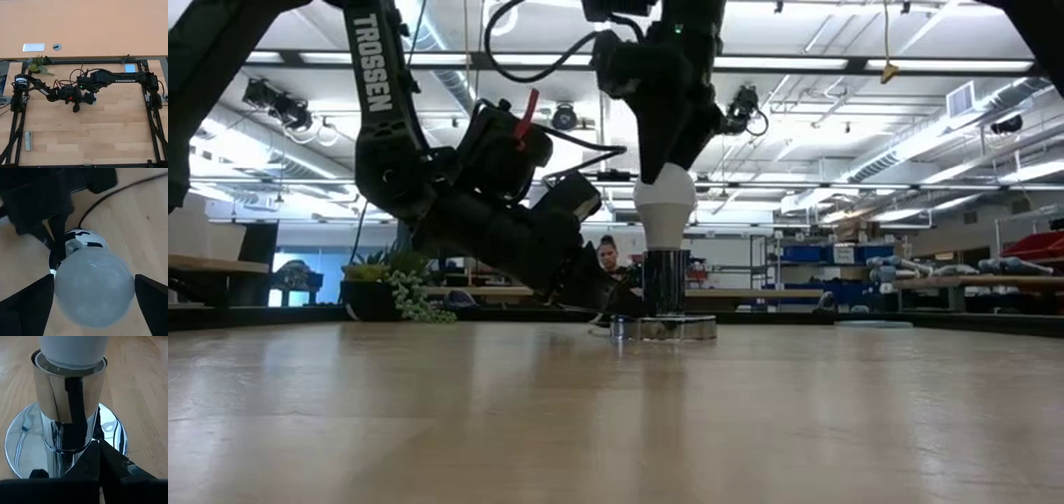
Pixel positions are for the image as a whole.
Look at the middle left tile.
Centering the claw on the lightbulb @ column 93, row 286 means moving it 0.1 centimetres to the left and 0.3 centimetres down.
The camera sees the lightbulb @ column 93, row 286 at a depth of 10.5 centimetres.
